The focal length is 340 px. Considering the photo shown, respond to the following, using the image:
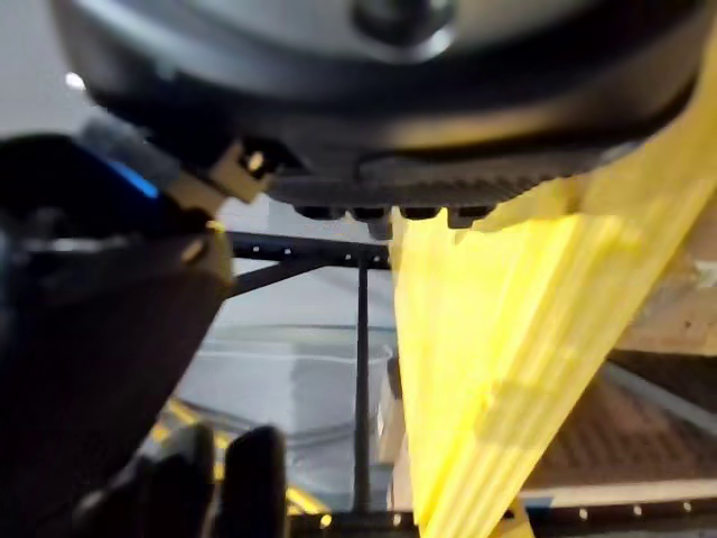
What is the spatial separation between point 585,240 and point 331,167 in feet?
0.24

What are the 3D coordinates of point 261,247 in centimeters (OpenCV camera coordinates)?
(-21.3, -5.9, 68.2)

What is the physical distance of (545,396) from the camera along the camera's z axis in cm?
12.9

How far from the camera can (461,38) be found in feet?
0.15

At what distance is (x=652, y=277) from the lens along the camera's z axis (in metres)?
0.10

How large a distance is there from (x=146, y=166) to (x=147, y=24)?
1.9 cm

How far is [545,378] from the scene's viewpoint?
4.89 inches

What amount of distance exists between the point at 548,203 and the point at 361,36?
78 mm

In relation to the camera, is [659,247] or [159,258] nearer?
[159,258]

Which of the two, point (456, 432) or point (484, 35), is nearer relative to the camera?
point (484, 35)

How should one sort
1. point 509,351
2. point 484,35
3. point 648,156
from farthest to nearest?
1. point 509,351
2. point 648,156
3. point 484,35

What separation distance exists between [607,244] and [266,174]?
0.296ft

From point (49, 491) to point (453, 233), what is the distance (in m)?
0.19

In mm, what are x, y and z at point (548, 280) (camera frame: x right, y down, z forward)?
(55, 1, 104)

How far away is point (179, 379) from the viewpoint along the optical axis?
2.39 inches

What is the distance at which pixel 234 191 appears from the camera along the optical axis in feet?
0.20

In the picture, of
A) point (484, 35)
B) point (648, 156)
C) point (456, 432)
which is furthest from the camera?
point (456, 432)

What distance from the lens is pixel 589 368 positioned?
0.387ft

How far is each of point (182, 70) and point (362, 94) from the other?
2.5cm

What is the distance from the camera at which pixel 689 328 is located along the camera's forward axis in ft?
1.17

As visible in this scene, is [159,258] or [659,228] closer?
[159,258]

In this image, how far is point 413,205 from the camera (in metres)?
0.08

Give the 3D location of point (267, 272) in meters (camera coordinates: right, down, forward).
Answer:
(-0.186, -0.006, 0.630)
